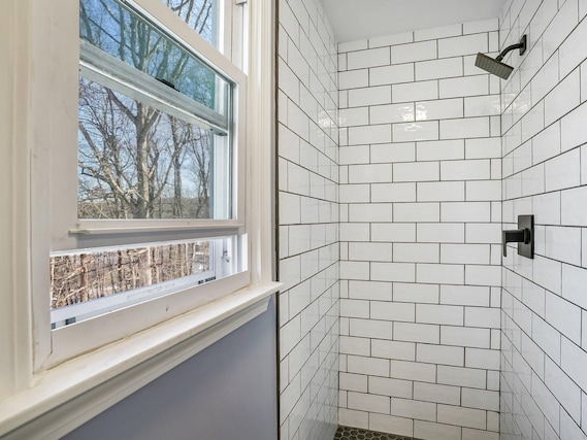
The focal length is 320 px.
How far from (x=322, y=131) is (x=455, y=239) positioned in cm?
92

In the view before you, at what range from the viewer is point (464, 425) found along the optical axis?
165cm

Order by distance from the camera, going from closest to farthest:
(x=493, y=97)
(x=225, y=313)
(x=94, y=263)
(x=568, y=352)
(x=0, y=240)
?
(x=0, y=240) → (x=94, y=263) → (x=225, y=313) → (x=568, y=352) → (x=493, y=97)

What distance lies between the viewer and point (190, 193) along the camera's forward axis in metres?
0.76

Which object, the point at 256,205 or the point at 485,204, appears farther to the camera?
the point at 485,204

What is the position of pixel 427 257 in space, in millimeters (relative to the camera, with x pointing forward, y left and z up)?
(1710, -743, -205)

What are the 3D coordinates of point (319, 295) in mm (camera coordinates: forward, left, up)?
(1495, -126, -358)

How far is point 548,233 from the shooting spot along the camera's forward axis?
1027 millimetres

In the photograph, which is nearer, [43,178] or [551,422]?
[43,178]

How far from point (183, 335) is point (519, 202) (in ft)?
4.64

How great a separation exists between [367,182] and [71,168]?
154 centimetres

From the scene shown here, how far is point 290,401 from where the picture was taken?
116cm

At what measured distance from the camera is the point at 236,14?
0.94m

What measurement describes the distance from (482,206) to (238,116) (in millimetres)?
1380

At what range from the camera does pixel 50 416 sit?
39 centimetres

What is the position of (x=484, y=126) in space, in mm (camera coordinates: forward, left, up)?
(1613, -1004, 493)

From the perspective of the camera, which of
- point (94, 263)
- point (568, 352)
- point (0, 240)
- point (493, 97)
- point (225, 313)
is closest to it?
point (0, 240)

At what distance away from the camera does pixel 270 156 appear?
1006mm

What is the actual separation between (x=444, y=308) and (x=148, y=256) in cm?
158

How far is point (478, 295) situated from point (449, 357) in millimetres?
372

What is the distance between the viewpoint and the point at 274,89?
1.04 m

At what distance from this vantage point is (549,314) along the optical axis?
3.33ft
